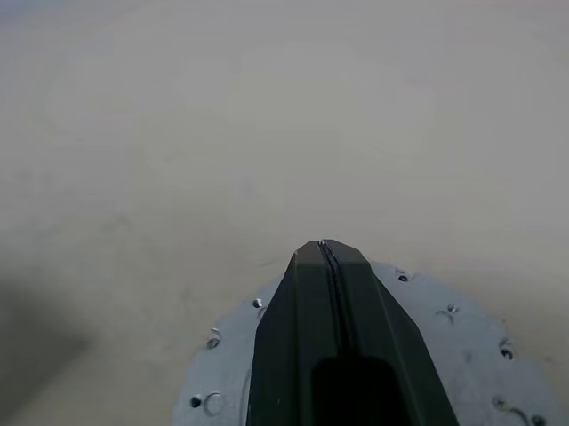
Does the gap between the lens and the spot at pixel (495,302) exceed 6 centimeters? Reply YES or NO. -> YES
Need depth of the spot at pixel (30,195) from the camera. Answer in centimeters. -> 20.0
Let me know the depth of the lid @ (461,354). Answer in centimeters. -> 8.0
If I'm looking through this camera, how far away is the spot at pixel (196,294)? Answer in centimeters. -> 14.4
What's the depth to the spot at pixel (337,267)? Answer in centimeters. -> 7.5
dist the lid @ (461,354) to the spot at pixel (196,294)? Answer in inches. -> 3.9
